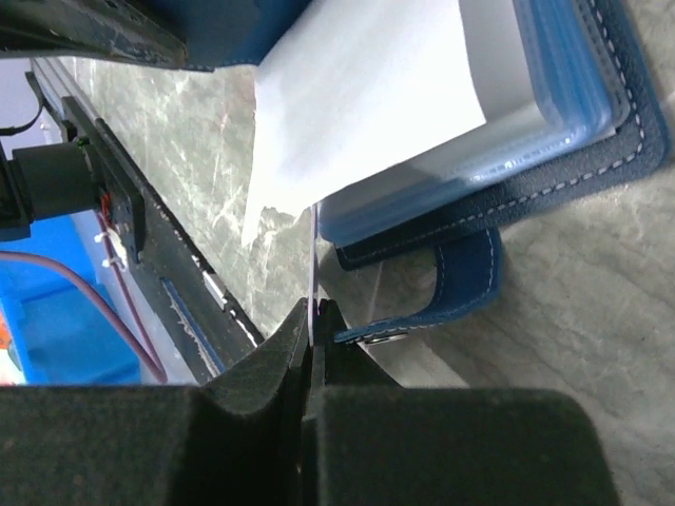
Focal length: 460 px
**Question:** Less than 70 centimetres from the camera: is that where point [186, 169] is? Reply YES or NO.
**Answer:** YES.

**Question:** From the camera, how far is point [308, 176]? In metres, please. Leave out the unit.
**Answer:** 0.119

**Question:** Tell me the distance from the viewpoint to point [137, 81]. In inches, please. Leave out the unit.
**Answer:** 11.7

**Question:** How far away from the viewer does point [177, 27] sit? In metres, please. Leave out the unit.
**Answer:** 0.119

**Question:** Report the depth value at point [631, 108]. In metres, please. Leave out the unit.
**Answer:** 0.082

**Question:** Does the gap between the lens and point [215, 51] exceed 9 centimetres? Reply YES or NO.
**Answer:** YES.

